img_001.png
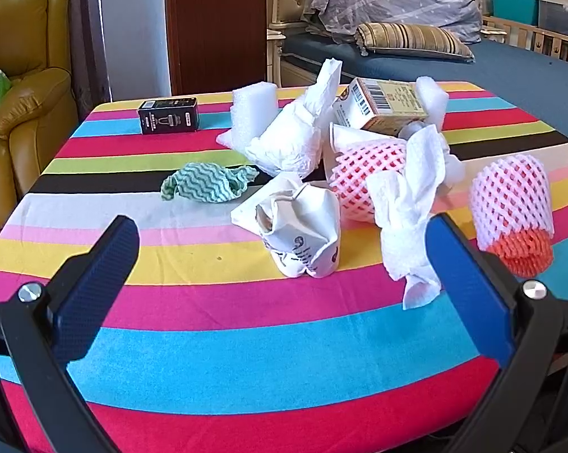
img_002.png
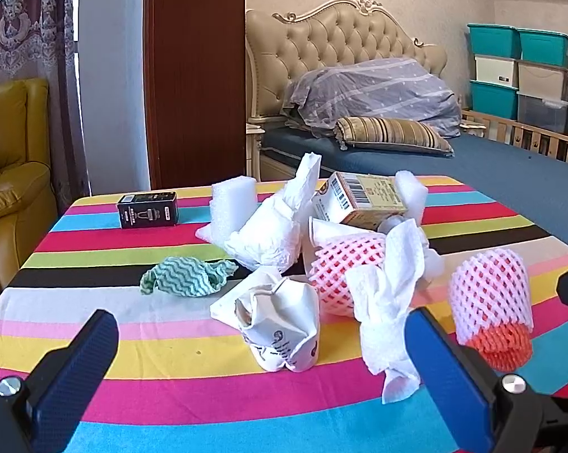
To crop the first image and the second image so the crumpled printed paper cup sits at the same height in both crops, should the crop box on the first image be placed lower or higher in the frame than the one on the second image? higher
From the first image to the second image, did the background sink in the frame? yes
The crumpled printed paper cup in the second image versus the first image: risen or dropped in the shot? dropped
